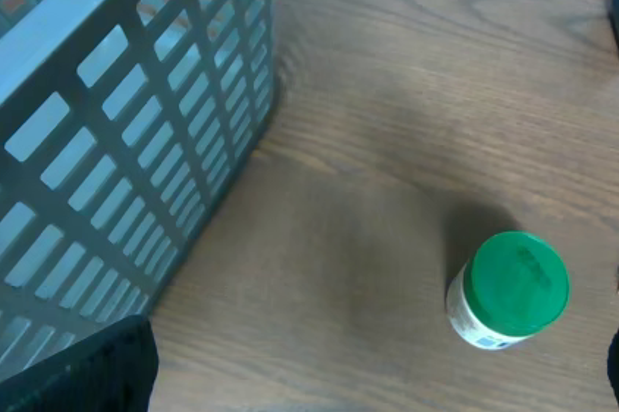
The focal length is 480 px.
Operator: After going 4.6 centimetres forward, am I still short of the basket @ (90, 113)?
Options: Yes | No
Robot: Yes
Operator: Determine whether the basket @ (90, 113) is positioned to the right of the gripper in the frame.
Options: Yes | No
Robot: No
